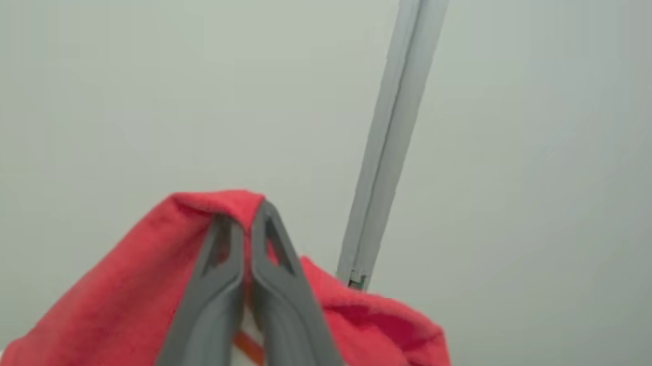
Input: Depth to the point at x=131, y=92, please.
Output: 20.5 inches.
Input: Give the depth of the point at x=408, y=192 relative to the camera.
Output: 26.6 inches.
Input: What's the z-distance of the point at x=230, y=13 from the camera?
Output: 20.7 inches.
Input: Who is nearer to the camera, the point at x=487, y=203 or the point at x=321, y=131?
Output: The point at x=321, y=131.
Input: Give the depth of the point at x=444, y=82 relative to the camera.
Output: 24.9 inches.
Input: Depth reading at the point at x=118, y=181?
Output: 21.7 inches.
